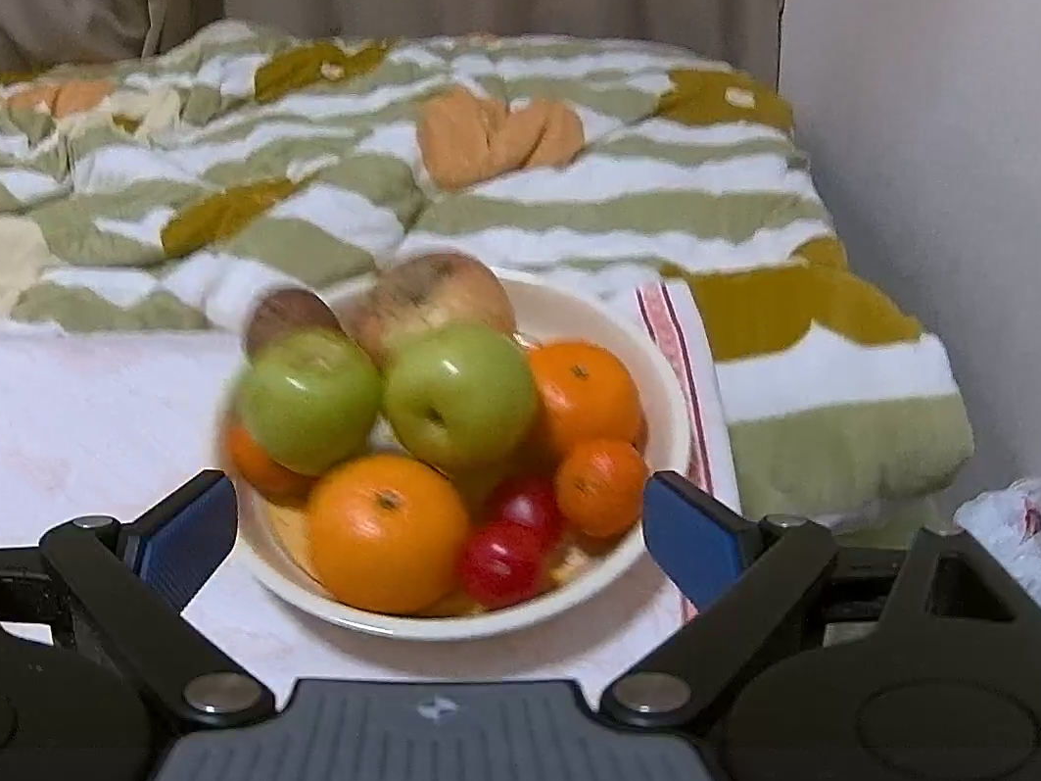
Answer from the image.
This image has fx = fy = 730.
> If the robot picked up the red fruit near (497, 569), would it need to carry it left or right to reach the white plastic bag near (1024, 525)?
right
> Is the red fruit near (497, 569) under 40 mm across? Answer yes or no.
yes
> Versus the white plastic bag near (1024, 525), is the red fruit near (497, 569) closer or farther in camera depth?
closer
